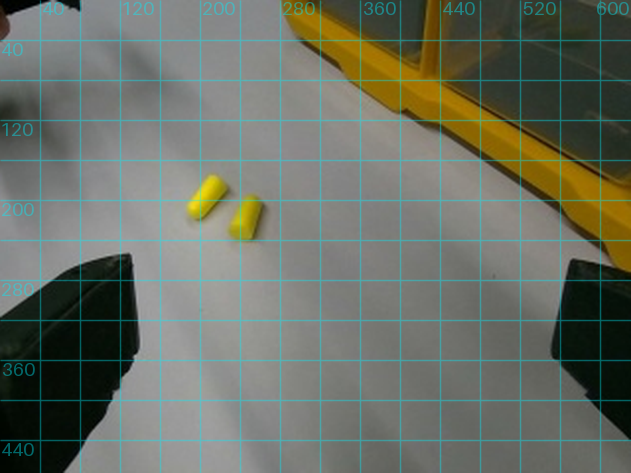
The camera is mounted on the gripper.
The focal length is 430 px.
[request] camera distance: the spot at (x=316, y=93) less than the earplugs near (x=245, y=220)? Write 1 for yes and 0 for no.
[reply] 0
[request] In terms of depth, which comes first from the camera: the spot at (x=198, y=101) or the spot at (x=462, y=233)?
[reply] the spot at (x=462, y=233)
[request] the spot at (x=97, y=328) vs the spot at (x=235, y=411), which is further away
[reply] the spot at (x=235, y=411)
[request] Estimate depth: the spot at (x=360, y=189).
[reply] 22.9 centimetres
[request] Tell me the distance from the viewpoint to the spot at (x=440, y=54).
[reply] 22.6 centimetres
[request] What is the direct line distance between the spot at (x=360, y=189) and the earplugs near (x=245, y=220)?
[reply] 6.3 centimetres
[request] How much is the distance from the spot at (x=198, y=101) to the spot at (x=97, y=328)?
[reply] 25.3 centimetres
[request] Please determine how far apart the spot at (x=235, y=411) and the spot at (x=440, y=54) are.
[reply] 20.0 centimetres
